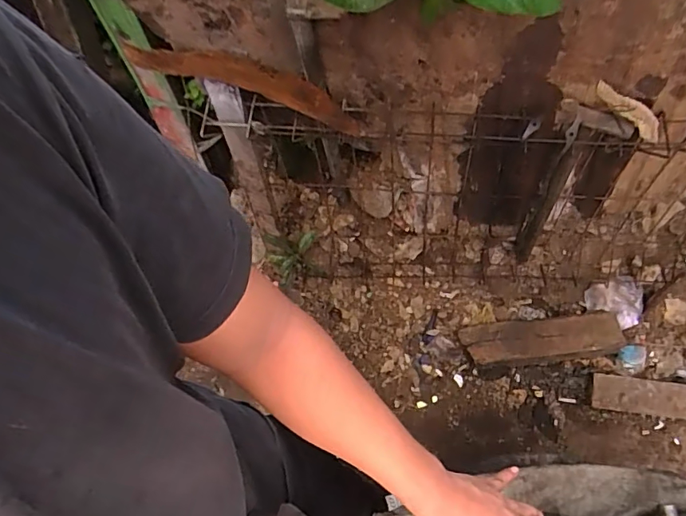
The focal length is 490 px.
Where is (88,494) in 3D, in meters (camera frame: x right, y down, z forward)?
(-0.100, 0.095, 0.204)

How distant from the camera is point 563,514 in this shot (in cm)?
67.2

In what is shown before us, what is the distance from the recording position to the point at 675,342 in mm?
1271

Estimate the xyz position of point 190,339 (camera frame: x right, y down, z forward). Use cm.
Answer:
(-9.6, 5.3, 32.5)

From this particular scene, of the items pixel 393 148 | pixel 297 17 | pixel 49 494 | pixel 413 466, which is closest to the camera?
pixel 49 494

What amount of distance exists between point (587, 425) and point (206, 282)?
129.6cm

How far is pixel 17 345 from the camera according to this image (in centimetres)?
18.3

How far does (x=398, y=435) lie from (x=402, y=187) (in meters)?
0.861

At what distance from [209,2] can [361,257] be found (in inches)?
29.67

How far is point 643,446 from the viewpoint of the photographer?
1201 millimetres

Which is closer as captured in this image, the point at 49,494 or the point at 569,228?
the point at 49,494

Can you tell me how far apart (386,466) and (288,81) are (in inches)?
28.26

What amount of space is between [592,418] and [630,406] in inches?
4.18

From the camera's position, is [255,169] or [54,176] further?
[255,169]

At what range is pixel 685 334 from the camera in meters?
1.277

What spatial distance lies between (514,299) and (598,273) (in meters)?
0.251

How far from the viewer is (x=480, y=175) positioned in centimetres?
116.7

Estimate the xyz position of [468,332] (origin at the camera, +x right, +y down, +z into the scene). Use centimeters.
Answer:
(36.0, 21.2, 133.0)

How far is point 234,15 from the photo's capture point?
841 mm

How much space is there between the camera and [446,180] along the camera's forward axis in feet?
3.807

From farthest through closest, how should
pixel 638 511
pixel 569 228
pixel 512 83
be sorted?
1. pixel 569 228
2. pixel 512 83
3. pixel 638 511

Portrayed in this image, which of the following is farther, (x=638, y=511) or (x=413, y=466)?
(x=638, y=511)

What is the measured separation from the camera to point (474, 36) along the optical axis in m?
0.804
